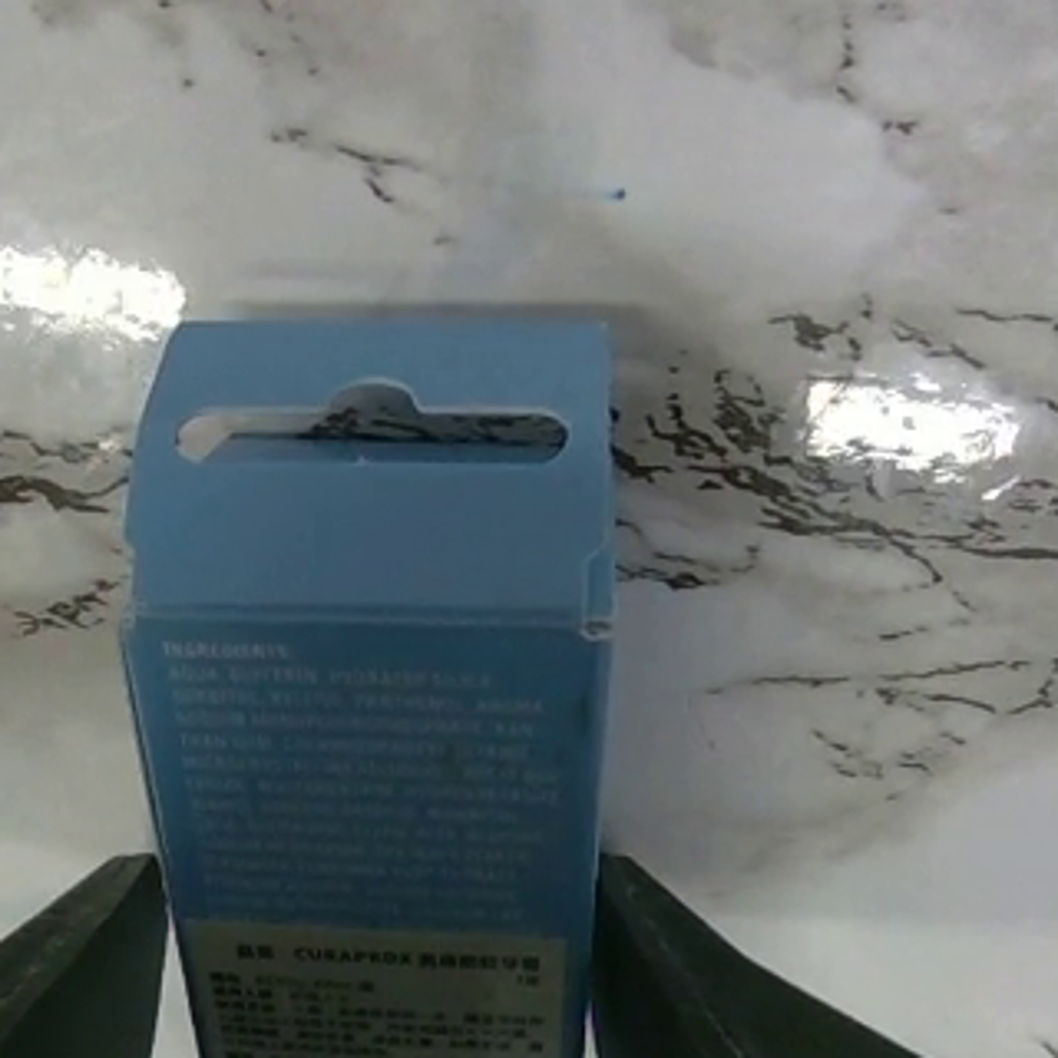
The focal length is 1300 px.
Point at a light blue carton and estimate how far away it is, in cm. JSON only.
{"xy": [371, 623], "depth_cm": 9.8}
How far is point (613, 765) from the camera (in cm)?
14.1
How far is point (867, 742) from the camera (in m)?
0.137
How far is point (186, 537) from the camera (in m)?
0.102
